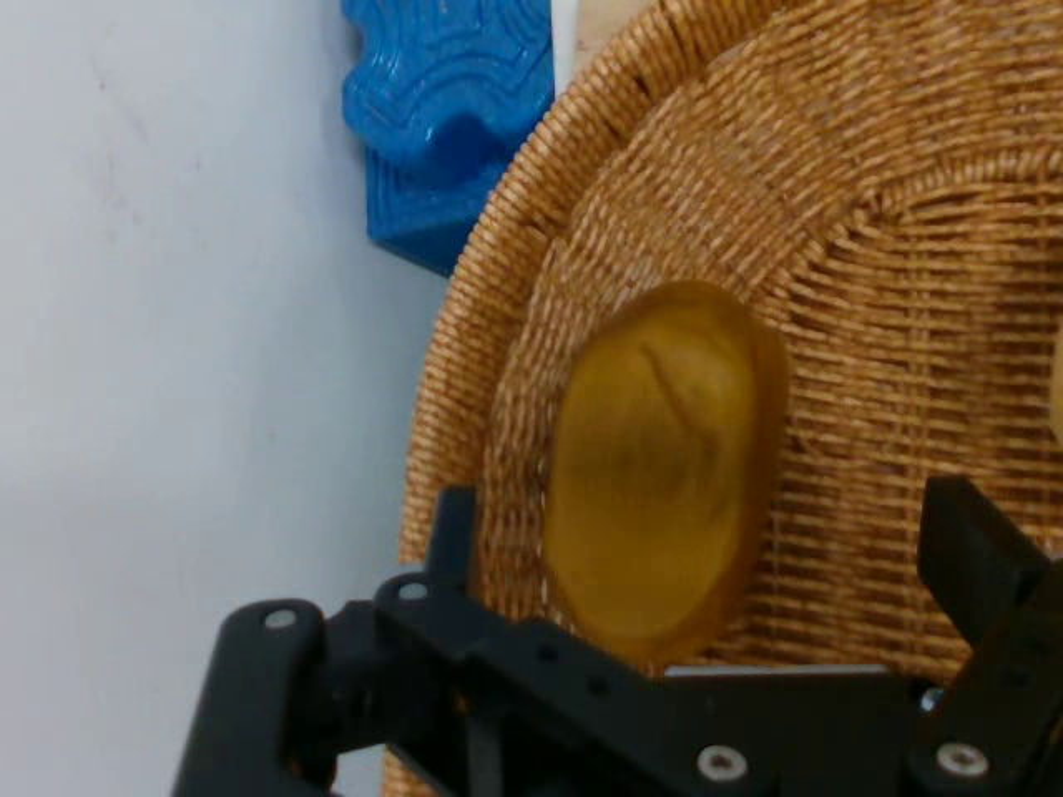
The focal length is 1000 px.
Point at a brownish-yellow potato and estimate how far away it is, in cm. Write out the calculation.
Pixel: (670, 419)
Opposite edges: (553, 450), (769, 491)
Size in pixels = √((769 - 553)² + (491 - 450)²) = 220 px
Actual size ≈ 5.1 cm
Distance = focal length × actual size / size in pixels = 1000 × 5.1 / 220 = 23.2 cm
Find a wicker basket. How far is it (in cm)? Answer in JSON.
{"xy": [847, 165], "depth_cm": 26.7}
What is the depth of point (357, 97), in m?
0.453
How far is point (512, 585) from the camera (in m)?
0.261
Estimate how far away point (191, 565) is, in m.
0.391
